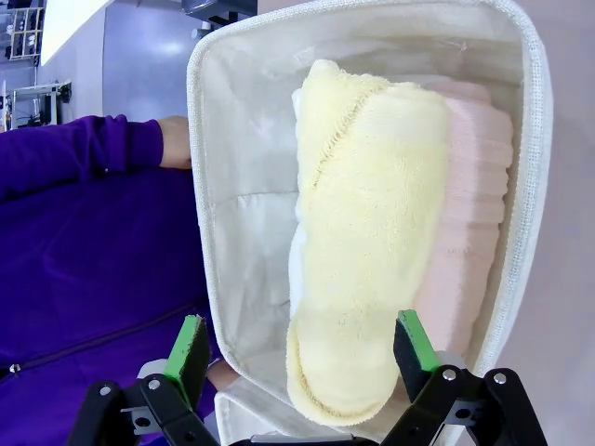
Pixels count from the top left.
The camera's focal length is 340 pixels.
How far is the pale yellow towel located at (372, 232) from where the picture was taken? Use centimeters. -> 15.9 cm
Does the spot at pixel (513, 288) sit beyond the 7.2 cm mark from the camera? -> yes
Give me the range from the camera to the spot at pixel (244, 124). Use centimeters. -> 25.6 cm
